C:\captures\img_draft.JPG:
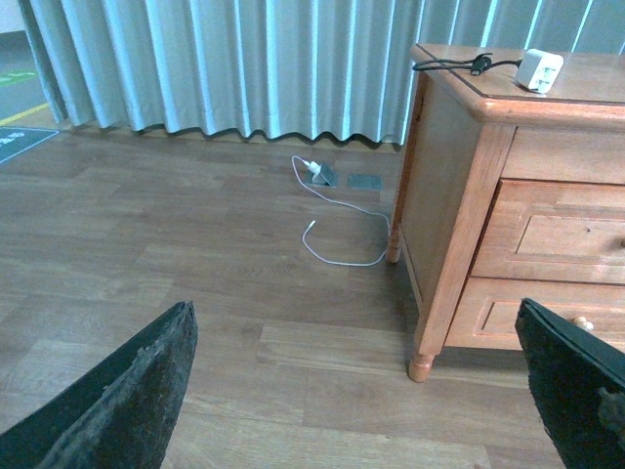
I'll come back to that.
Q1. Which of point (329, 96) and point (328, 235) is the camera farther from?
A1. point (329, 96)

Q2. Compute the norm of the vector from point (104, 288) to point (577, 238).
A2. approximately 92.9 cm

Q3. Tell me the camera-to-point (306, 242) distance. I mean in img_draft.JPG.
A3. approximately 109.3 cm

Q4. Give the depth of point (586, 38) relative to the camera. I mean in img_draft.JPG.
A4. approximately 134.7 cm

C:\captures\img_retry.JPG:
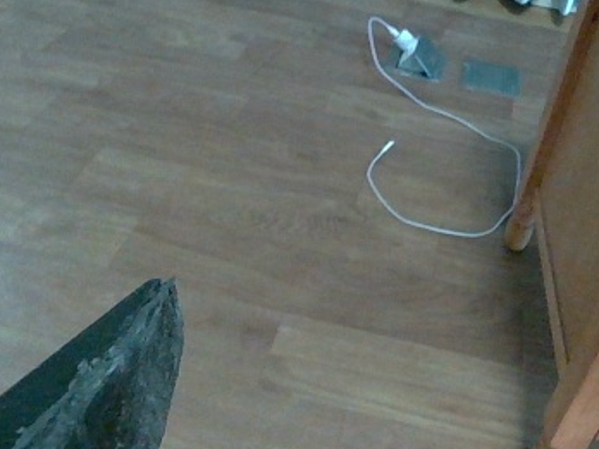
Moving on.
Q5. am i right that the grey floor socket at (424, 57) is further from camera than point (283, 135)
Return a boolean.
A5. true

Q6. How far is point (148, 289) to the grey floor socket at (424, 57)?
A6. approximately 138.1 cm

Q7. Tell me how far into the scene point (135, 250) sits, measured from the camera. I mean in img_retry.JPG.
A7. approximately 96.0 cm

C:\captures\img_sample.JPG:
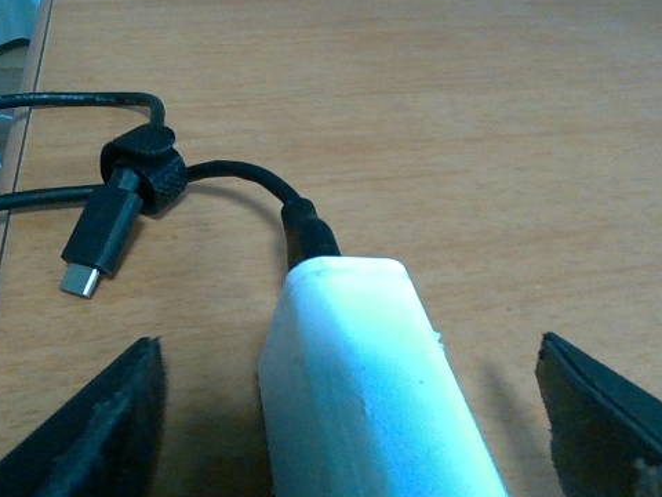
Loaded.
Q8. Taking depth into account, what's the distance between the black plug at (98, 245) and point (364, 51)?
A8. approximately 15.9 cm

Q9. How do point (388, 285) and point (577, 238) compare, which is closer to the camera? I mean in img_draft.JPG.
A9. point (577, 238)

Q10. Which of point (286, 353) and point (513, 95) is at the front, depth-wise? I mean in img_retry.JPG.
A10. point (286, 353)

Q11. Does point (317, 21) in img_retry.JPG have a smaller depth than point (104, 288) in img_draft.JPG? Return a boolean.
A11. false

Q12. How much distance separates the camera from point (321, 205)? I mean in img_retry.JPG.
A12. approximately 105.3 cm

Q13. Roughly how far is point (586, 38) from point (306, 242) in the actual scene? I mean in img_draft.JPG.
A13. approximately 123.0 cm

